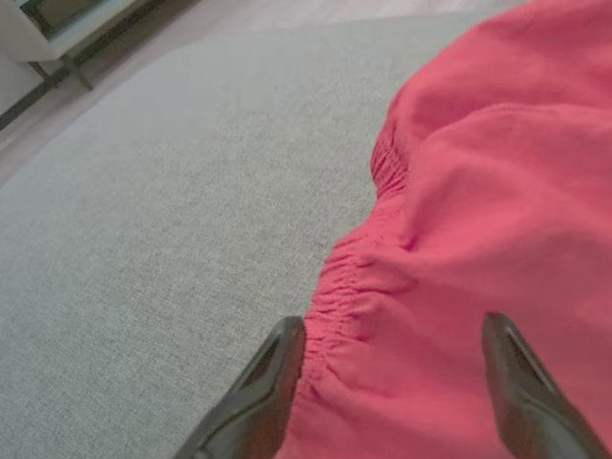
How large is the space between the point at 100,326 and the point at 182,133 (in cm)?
15.7

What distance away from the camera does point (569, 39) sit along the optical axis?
14.6cm

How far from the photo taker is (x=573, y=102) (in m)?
0.133

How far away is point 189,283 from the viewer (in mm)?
219

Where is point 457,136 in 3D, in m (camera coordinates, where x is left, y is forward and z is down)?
(-0.045, 0.129, -0.028)

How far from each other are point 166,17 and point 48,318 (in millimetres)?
2143

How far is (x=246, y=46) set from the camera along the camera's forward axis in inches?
16.72

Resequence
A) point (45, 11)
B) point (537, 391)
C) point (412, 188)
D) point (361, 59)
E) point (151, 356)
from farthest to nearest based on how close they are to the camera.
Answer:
1. point (45, 11)
2. point (361, 59)
3. point (151, 356)
4. point (412, 188)
5. point (537, 391)

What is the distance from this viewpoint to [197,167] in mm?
292

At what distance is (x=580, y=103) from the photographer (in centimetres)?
13.2

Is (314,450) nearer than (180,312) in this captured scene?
Yes

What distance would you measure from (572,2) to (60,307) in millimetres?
279

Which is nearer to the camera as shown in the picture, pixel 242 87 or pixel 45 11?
pixel 242 87

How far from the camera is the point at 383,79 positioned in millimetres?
272

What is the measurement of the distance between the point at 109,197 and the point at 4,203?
0.152 m

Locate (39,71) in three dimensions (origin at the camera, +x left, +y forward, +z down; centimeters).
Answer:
(103.2, 199.6, -61.0)

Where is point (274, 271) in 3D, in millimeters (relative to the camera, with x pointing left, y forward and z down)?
(14, 197, 19)

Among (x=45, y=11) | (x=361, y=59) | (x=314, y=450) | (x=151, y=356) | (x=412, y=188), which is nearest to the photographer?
(x=314, y=450)

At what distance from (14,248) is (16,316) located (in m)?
0.079

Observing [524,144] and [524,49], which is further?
[524,49]

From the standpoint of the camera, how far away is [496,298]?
0.100 meters

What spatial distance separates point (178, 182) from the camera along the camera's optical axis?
289 mm

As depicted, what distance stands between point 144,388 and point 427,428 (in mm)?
136
